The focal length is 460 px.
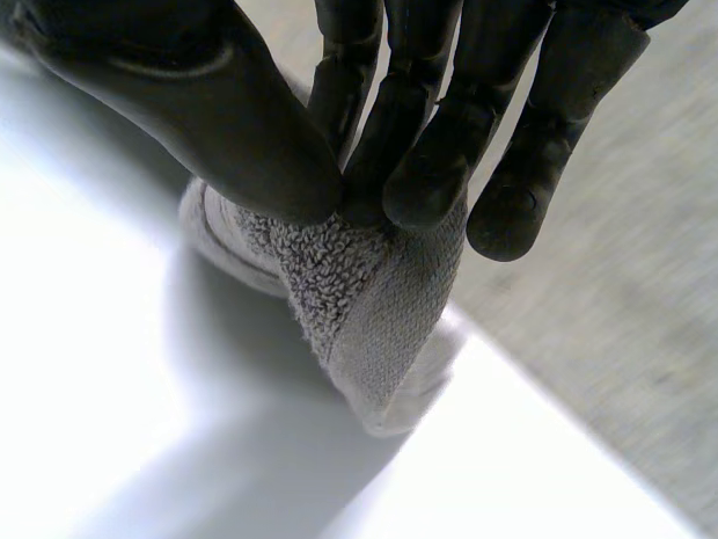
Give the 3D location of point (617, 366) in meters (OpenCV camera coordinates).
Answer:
(0.301, 0.113, 0.530)

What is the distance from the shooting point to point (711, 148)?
18.52 inches

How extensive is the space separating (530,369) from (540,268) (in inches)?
5.06

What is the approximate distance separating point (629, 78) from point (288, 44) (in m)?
0.497

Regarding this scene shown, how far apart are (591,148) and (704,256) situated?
0.545 feet

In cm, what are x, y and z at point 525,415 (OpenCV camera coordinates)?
(17.8, 15.7, 49.0)

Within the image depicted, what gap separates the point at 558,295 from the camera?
0.557 meters

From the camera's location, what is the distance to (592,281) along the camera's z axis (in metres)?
0.537

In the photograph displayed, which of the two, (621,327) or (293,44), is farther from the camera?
(293,44)

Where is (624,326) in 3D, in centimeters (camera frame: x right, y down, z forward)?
(30.6, 6.5, 52.3)

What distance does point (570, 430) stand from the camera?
517 millimetres

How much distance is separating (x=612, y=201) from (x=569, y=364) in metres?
0.201

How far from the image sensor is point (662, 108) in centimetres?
48.9

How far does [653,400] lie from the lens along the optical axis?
51.4 centimetres

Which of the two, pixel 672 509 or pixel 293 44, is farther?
pixel 293 44

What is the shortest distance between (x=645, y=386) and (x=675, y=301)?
10.2 centimetres

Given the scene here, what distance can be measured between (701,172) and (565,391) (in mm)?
287

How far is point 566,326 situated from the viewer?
55.4cm

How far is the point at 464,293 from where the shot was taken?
615mm

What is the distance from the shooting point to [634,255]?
0.514m
